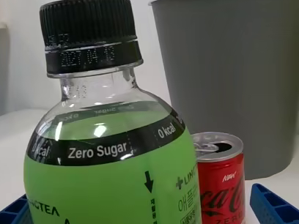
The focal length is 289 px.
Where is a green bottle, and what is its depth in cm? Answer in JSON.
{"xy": [118, 221], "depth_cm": 8.2}
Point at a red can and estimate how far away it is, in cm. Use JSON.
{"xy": [220, 202], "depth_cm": 20.7}
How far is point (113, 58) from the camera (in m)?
0.088
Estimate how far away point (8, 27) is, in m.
0.722
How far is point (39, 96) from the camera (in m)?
0.767
